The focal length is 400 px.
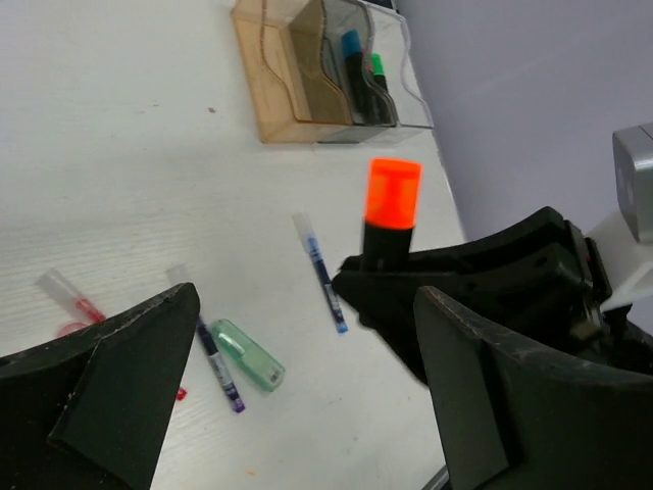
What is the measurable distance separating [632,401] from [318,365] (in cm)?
39.3

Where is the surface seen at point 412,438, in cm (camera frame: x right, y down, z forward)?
(11.6, 23.4, 49.1)

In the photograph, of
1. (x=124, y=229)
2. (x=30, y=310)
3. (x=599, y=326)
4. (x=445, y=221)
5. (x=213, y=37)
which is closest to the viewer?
(x=599, y=326)

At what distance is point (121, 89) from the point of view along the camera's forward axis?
345 millimetres

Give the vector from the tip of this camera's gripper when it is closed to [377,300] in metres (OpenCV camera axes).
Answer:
(0.035, 0.010, 0.057)

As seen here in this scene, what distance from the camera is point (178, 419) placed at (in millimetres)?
325

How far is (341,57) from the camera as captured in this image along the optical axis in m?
0.527

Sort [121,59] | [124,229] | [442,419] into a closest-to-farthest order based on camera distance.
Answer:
[442,419], [124,229], [121,59]

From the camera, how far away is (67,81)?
1.046 feet

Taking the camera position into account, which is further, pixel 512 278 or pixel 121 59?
pixel 121 59

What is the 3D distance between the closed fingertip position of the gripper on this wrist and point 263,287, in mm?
255

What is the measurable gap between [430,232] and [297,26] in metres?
0.329

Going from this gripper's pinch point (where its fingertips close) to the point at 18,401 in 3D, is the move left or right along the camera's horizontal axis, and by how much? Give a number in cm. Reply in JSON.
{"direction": "left", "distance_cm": 4.3}

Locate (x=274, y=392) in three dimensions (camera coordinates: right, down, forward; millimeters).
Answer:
(-42, 138, 385)

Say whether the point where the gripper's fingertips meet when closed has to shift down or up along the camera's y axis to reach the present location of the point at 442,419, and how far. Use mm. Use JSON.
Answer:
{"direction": "down", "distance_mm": 33}

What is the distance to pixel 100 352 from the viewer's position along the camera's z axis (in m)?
0.086

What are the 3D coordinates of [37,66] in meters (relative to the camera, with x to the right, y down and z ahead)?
(-0.218, -0.141, 0.307)

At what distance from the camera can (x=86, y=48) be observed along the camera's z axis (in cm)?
33.2

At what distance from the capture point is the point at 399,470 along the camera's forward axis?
46.8cm

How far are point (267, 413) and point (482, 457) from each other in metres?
0.320

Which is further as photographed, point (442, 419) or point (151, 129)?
point (151, 129)

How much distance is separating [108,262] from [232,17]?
0.981ft

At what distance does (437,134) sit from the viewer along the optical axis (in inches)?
27.80

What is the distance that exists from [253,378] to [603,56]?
592mm

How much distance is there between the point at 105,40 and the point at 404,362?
1.177 feet

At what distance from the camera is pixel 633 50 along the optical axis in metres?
0.499

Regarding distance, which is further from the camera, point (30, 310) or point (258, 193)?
point (258, 193)
